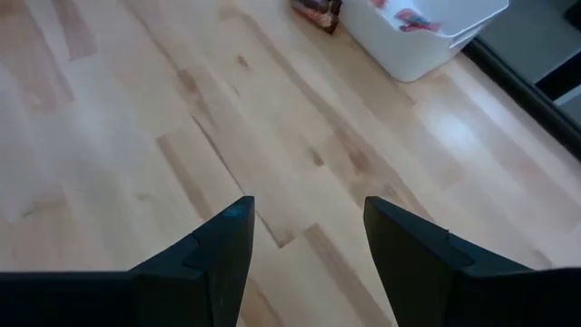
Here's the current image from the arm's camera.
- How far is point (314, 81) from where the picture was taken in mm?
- 344 mm
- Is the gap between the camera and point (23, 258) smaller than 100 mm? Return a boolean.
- false
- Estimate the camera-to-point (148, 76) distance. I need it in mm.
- 316 mm
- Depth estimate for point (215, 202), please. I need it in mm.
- 271 mm
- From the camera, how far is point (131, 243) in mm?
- 247 mm
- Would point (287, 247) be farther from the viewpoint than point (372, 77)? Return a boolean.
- false
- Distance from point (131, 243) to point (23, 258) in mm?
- 80 mm
